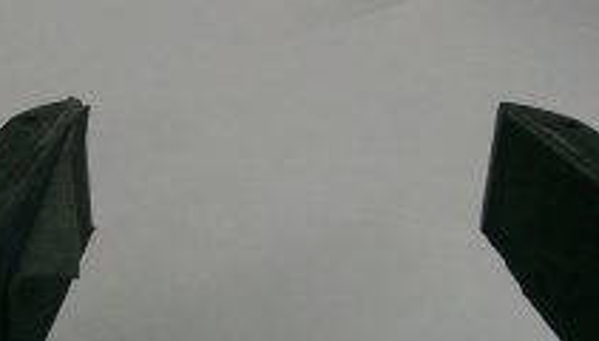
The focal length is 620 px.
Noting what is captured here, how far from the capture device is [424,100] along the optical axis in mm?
264

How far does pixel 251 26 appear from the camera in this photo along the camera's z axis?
0.888 feet

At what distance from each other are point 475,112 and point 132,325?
167 mm

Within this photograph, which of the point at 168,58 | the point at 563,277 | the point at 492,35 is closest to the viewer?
the point at 563,277

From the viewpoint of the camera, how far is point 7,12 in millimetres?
241

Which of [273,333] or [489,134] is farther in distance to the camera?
[489,134]

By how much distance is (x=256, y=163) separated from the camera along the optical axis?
0.221 m

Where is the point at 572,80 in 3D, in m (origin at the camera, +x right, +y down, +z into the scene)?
(0.124, -0.042, 0.296)

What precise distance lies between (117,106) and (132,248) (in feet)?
0.201

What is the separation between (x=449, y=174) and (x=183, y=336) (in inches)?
4.67

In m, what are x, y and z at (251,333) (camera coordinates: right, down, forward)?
(-0.014, 0.046, 0.180)

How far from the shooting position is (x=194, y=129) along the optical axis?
224 mm

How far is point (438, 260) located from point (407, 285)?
1.6 centimetres

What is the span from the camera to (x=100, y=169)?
0.667 feet

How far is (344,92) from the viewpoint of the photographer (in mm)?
256

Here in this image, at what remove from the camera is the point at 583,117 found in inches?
11.01

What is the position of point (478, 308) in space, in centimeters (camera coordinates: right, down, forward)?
(5.5, 4.2, 20.4)

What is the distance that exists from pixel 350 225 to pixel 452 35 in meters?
0.132

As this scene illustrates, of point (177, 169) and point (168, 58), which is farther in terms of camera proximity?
point (168, 58)

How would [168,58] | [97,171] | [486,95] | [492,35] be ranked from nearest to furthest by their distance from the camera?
[97,171] → [168,58] → [486,95] → [492,35]

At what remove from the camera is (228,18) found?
0.271 metres

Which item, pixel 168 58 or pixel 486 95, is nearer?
pixel 168 58
